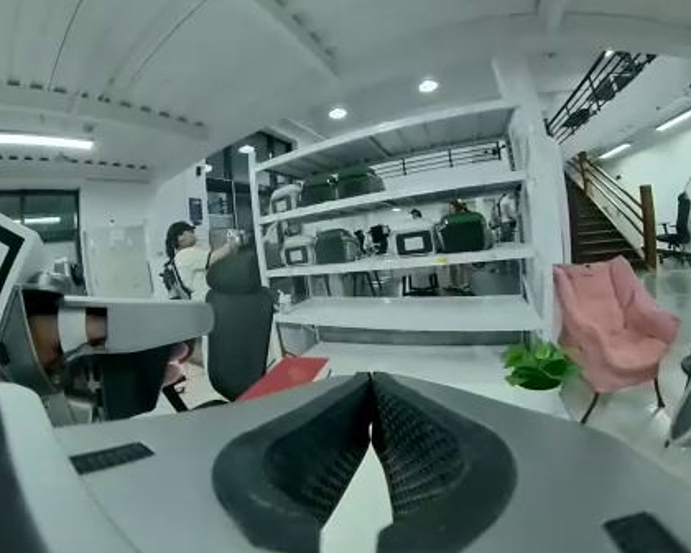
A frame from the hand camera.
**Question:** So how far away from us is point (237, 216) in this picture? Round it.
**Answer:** It's roughly 577 centimetres from the lens.

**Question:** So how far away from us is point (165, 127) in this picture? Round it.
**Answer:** It's roughly 226 centimetres from the lens.

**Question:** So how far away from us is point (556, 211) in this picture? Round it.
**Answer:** It's roughly 130 centimetres from the lens.

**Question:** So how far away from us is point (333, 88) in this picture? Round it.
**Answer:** It's roughly 202 centimetres from the lens.

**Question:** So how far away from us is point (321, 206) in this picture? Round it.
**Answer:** It's roughly 164 centimetres from the lens.

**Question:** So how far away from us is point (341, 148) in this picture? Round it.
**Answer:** It's roughly 162 centimetres from the lens.

